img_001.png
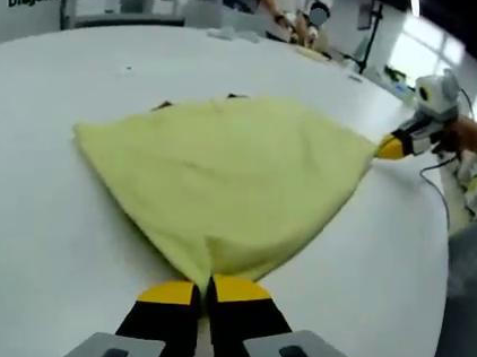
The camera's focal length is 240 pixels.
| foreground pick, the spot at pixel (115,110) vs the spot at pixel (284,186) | spot at pixel (284,186) |
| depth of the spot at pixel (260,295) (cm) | 9.1 |
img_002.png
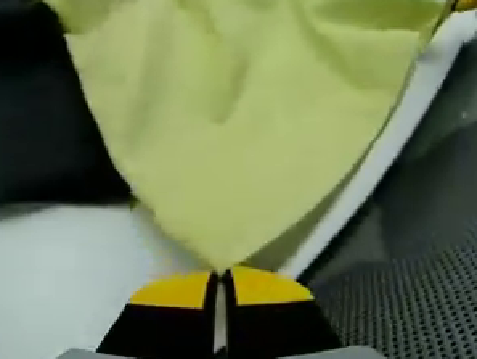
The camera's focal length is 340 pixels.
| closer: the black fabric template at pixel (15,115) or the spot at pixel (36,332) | spot at pixel (36,332) |
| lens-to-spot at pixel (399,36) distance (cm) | 25.0 |
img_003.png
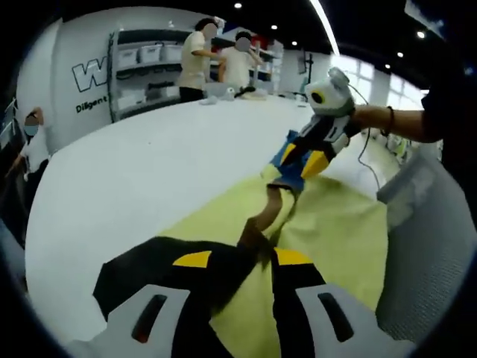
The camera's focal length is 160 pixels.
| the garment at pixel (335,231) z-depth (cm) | 19.0 |
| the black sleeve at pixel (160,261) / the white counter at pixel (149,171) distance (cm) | 22.0 |
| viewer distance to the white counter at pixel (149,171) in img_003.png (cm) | 28.7 |
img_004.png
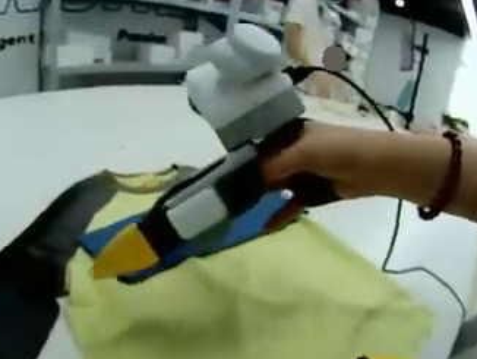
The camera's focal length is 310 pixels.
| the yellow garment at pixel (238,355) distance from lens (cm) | 22.1 |
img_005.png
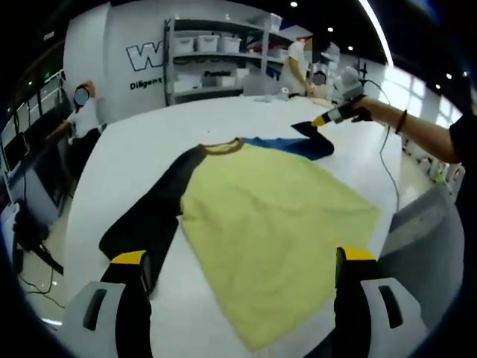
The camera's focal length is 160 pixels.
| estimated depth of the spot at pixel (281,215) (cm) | 25.9 |
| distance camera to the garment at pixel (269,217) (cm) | 25.6 |
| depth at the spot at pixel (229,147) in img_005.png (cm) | 42.7 |
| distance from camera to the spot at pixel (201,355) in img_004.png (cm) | 21.4 |
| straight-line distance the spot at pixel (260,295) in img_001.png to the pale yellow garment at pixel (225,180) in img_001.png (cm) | 10.4 |
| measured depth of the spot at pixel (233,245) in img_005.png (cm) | 21.5 |
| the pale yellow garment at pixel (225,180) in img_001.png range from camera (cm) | 18.2 |
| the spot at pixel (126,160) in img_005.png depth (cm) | 37.5 |
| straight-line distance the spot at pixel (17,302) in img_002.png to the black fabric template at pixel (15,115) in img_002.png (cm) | 11.6 |
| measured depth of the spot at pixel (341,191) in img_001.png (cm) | 23.8 |
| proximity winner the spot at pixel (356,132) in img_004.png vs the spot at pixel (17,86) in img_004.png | spot at pixel (356,132) in img_004.png |
